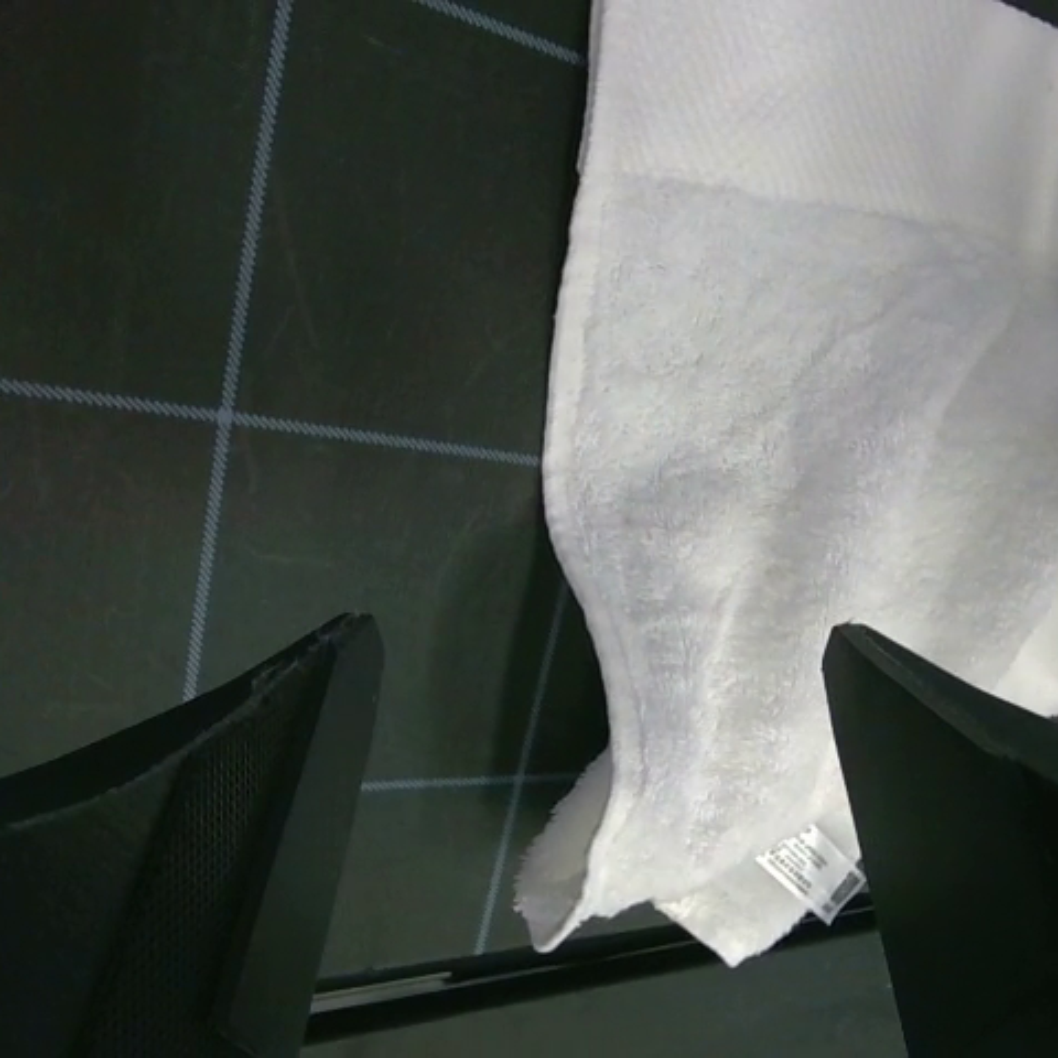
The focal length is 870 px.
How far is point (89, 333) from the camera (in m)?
0.197
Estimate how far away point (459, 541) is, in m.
0.255
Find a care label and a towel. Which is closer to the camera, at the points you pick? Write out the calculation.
Care label: at (807, 865), depth ≈ 34.2 cm
Towel: at (876, 230), depth ≈ 28.7 cm
Depths: 28.7 < 34.2
Closer: towel
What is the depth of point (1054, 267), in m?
0.315
